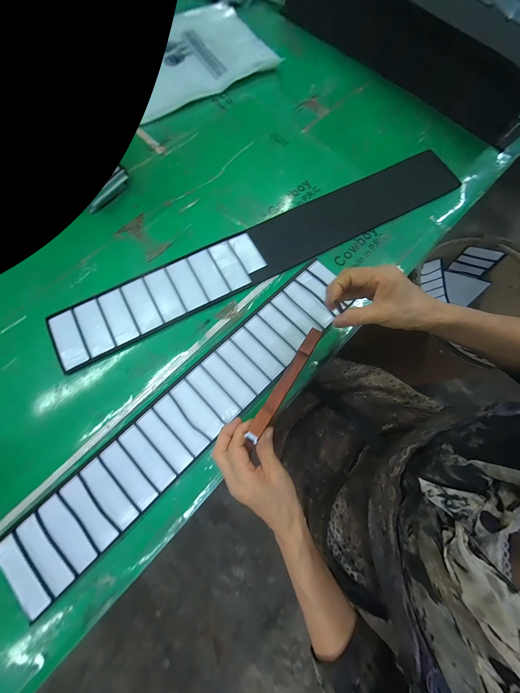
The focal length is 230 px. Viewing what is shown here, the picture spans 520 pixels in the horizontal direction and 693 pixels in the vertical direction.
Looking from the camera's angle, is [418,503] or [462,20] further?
[462,20]

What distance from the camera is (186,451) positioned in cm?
30.5

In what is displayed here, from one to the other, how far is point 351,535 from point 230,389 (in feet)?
0.844

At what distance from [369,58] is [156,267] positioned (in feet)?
2.385

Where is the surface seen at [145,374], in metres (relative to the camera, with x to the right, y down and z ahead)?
(-0.162, 0.040, 0.333)

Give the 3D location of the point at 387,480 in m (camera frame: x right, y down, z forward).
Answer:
(0.137, 0.144, 0.251)

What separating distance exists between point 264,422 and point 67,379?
290mm

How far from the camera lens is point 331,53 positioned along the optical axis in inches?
21.62

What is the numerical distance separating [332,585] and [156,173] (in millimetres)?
646

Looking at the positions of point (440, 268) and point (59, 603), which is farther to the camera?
point (440, 268)

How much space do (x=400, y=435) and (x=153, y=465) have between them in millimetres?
353

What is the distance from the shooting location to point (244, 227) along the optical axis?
40.4 centimetres

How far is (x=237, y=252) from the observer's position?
1.262 feet

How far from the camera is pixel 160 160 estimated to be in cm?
44.0

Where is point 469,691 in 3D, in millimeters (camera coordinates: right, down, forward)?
(112, 185, 125)

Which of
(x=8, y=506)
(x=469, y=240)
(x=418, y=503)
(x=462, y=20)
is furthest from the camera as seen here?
(x=469, y=240)

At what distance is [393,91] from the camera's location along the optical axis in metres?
0.507

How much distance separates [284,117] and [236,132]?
4.13 inches

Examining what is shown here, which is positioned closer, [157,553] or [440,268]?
[157,553]

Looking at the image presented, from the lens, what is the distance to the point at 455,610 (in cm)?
12.9

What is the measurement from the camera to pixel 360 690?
0.642ft

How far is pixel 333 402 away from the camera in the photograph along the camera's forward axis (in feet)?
1.351

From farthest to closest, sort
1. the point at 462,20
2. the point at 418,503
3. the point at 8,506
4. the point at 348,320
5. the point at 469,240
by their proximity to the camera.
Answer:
the point at 469,240, the point at 462,20, the point at 8,506, the point at 348,320, the point at 418,503
